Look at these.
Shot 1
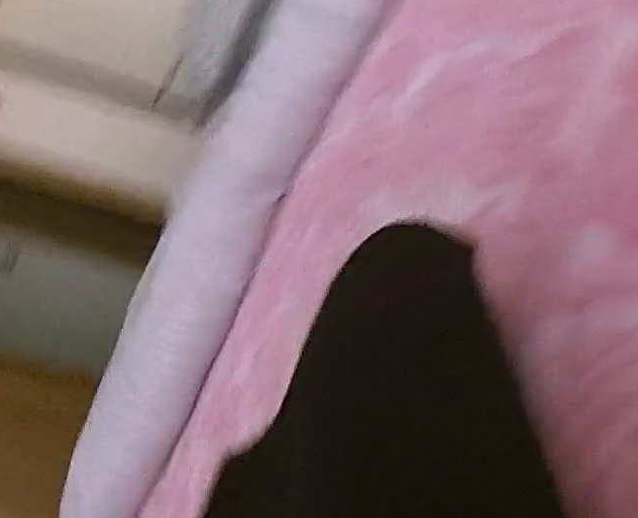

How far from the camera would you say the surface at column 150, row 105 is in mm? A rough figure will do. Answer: ~2299 millimetres
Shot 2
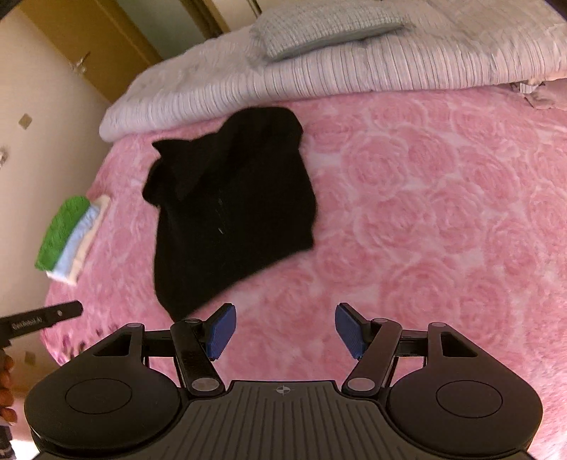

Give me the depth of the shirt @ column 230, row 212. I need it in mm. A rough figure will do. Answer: ~514 millimetres
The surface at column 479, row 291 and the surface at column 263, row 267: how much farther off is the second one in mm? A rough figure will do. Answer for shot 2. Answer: ~136 millimetres
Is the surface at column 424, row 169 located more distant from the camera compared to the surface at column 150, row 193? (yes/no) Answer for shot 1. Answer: no
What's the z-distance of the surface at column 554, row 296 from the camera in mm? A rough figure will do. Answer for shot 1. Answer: ~274 millimetres
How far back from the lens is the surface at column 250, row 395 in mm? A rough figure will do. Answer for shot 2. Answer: ~56 millimetres
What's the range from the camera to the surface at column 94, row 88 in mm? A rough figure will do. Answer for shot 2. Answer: ~1385 millimetres
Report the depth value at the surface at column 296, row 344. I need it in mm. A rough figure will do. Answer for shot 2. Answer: ~370 millimetres
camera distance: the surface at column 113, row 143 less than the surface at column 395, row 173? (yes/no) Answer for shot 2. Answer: no
